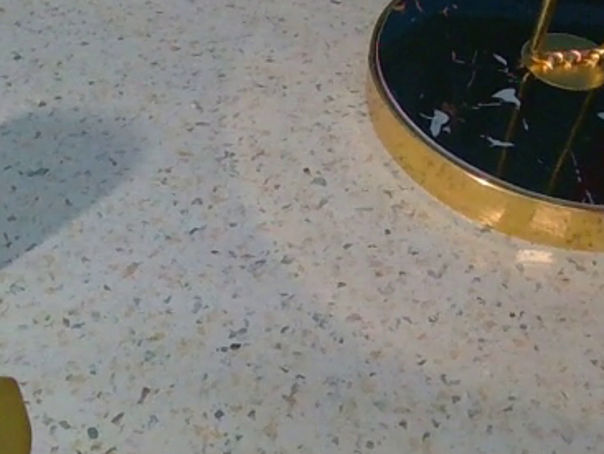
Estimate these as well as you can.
- The gold-rimmed black stand located at <575, 99> — depth?
A. 2.6 inches
B. 5.9 inches
C. 9.0 inches
D. 3.9 inches
- C
- What's the distance to pixel <127, 213> from the camera position?
A. 5.4 inches
B. 8.8 inches
- B
- closest to cam between pixel <598, 418> and pixel <22, 151>?
A. pixel <598, 418>
B. pixel <22, 151>
- A
- Report the depth value at pixel <398, 392>.
A. 3.3 inches
B. 7.2 inches
- B
